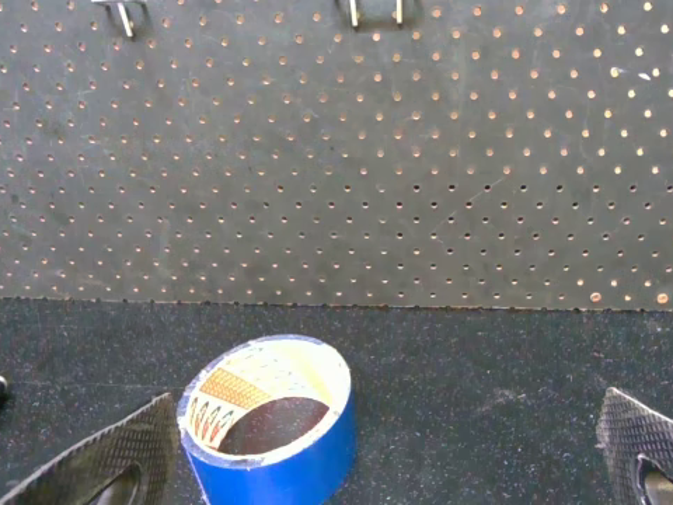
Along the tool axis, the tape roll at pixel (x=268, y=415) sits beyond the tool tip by 13 cm.
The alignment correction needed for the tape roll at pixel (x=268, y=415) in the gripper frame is 8 cm to the left and 15 cm down.
